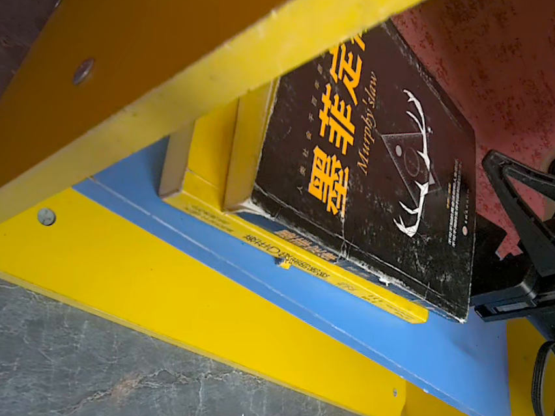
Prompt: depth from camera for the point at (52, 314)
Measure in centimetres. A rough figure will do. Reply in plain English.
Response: Along the camera's viewing axis, the point at (52, 314) is 28 centimeters out.

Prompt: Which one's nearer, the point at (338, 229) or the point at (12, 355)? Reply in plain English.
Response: Of the point at (338, 229) and the point at (12, 355), the shallower in depth is the point at (338, 229).

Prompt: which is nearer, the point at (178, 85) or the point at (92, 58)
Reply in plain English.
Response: Between the point at (178, 85) and the point at (92, 58), the one more in the foreground is the point at (178, 85).

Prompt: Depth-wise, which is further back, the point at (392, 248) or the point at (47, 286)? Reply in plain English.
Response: In terms of distance to the camera, between the point at (392, 248) and the point at (47, 286) the larger belongs to the point at (47, 286).

